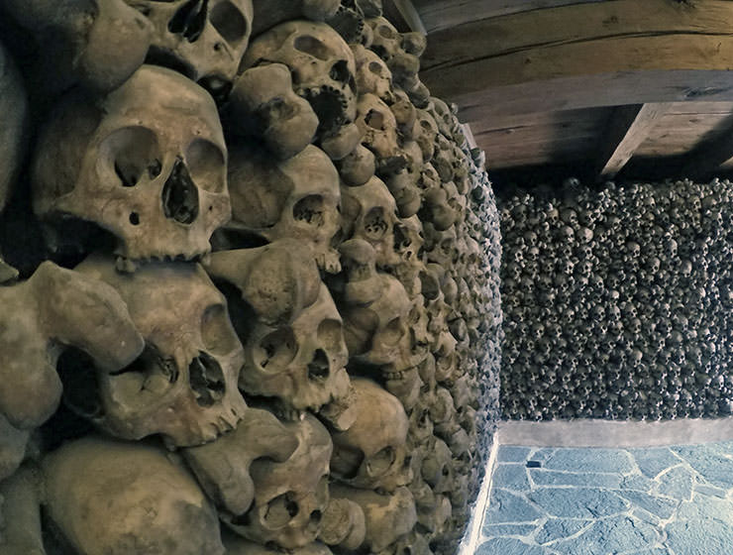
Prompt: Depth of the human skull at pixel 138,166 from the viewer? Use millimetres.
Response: about 843 mm

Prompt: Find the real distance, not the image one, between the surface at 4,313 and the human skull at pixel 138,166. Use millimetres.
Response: about 172 mm

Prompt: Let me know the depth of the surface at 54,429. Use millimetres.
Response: about 858 mm

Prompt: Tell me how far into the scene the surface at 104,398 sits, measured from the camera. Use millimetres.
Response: about 806 mm

